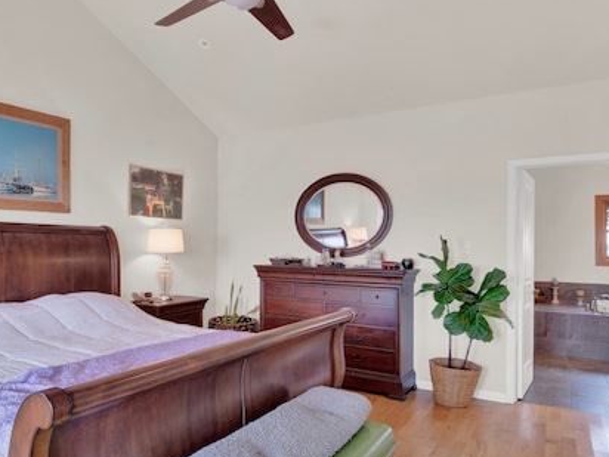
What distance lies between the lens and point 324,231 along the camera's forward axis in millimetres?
4871

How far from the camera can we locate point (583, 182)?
663 centimetres

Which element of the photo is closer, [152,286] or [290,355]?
[290,355]

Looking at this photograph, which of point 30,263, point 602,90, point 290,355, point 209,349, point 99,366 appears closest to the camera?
point 209,349

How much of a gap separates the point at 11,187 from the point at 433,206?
3479 millimetres

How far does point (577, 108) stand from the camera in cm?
398

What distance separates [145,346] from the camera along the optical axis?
2428 millimetres

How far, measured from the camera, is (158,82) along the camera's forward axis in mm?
4628

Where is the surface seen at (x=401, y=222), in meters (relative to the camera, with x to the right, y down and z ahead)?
(0.88, -0.04, 4.55)

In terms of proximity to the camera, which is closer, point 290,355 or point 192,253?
point 290,355

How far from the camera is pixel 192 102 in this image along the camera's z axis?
497cm

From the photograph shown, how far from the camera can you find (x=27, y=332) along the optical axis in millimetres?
2592

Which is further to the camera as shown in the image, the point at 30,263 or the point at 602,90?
the point at 602,90

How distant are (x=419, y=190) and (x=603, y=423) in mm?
2288

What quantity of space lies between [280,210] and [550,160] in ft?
8.14

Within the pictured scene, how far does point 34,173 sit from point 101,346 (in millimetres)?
1708

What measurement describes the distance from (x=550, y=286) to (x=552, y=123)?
330cm

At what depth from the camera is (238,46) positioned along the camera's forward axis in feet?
13.4

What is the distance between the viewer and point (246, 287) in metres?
5.29

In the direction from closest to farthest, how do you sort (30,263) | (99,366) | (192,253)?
1. (99,366)
2. (30,263)
3. (192,253)

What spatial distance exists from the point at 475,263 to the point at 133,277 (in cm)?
304

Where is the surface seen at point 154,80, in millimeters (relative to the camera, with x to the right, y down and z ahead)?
(-1473, -1435, 4574)

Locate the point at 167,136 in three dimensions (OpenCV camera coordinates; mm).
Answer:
(-1394, -923, 4728)
